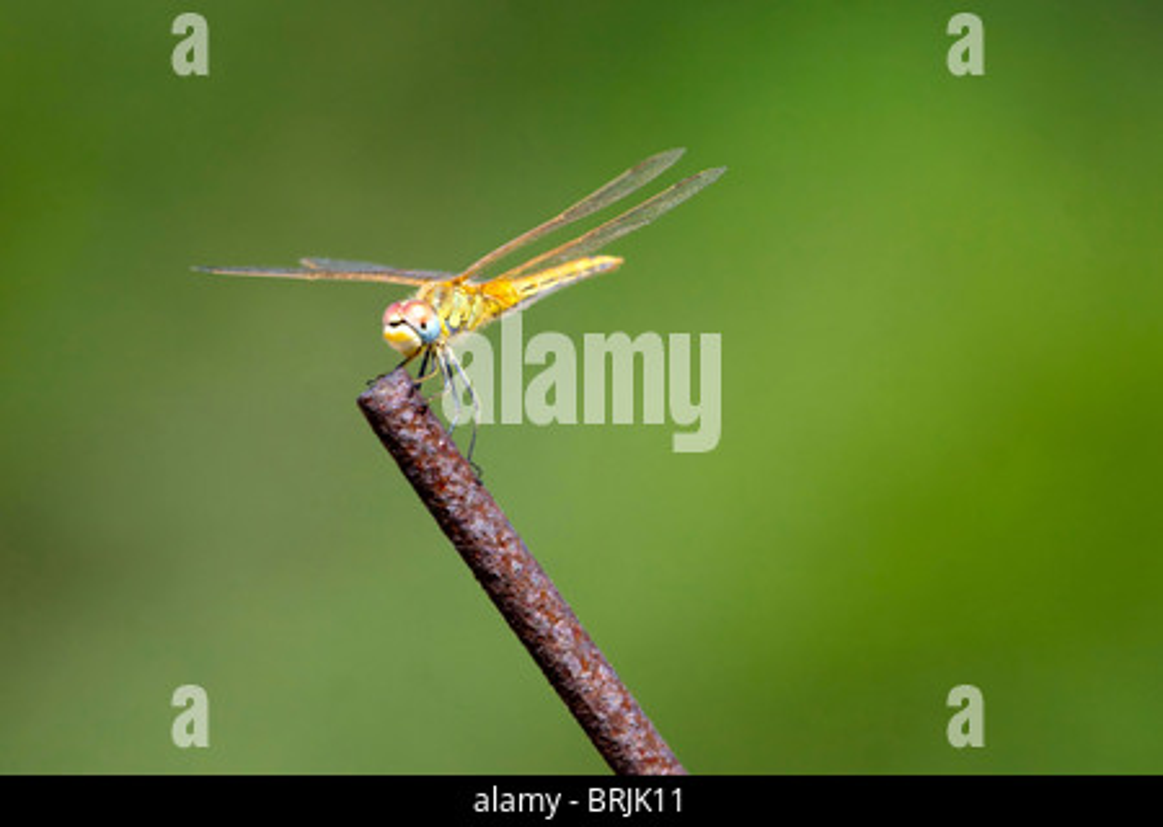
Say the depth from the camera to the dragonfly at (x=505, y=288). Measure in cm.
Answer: 21.9cm
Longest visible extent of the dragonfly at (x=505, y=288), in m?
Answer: 0.057m
